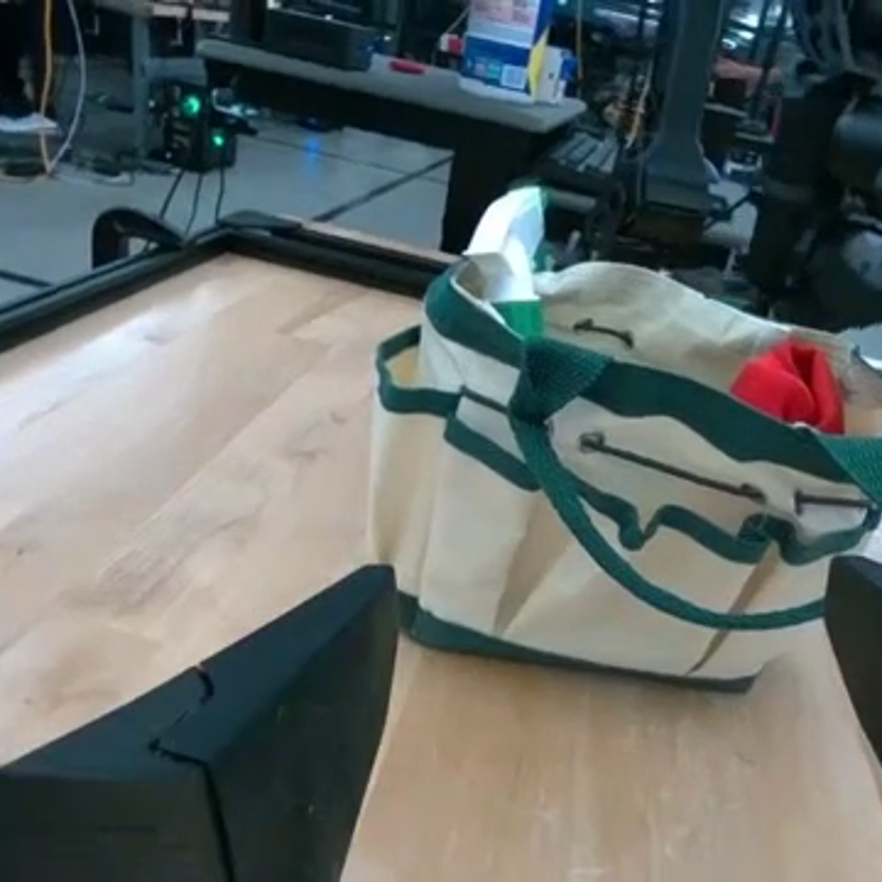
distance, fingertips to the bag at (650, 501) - 15 centimetres
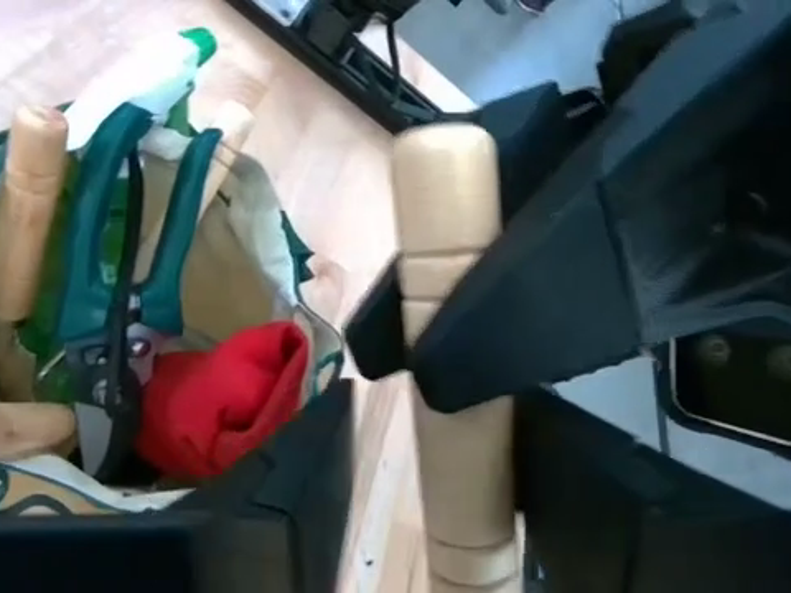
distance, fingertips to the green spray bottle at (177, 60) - 19 centimetres
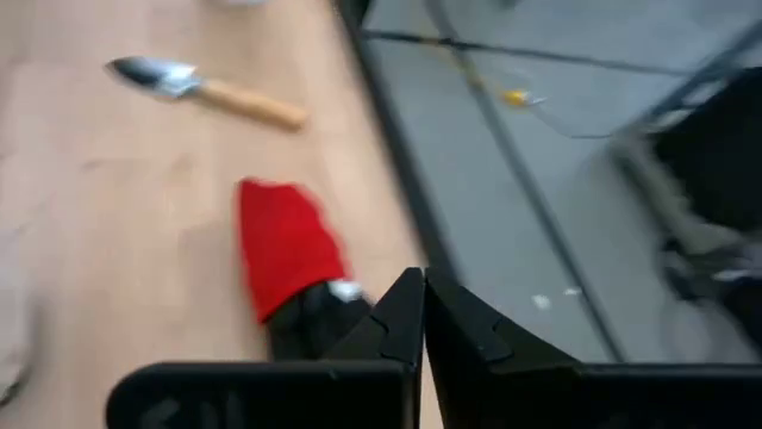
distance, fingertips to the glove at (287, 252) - 16 centimetres
